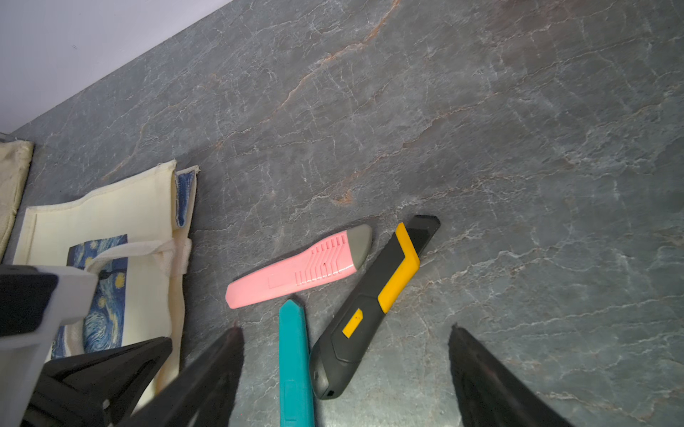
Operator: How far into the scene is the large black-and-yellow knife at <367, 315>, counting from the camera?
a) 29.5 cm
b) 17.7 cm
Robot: b
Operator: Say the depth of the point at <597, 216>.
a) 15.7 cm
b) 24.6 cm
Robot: a
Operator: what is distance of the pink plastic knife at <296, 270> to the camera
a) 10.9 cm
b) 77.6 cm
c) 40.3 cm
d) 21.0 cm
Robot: d
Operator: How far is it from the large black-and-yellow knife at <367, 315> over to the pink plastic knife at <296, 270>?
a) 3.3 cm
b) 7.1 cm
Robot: b
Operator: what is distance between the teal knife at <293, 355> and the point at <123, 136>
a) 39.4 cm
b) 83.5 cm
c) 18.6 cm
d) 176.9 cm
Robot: a
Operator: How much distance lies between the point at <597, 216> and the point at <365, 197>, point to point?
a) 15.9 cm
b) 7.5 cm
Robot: a
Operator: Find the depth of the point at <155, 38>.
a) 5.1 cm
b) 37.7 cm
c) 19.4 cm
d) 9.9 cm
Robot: b
